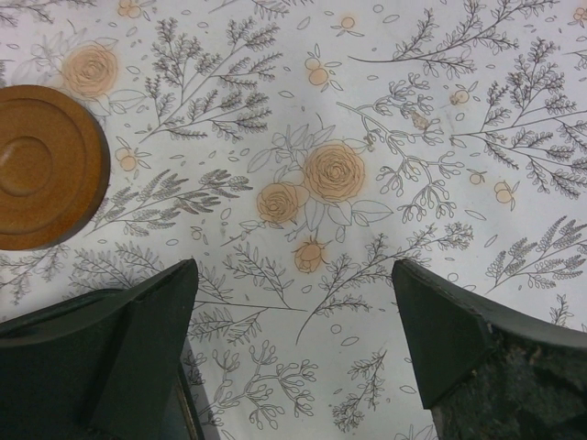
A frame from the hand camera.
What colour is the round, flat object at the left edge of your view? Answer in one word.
Brown
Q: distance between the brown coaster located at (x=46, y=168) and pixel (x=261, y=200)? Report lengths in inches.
5.6 in
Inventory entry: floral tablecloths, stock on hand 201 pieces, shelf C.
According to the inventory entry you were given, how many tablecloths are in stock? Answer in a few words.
201 pieces
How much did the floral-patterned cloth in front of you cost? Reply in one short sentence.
I can't tell its price from the photo.
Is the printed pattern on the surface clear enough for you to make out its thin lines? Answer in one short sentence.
Yes, the thin lines of the pattern are clear enough to make out.
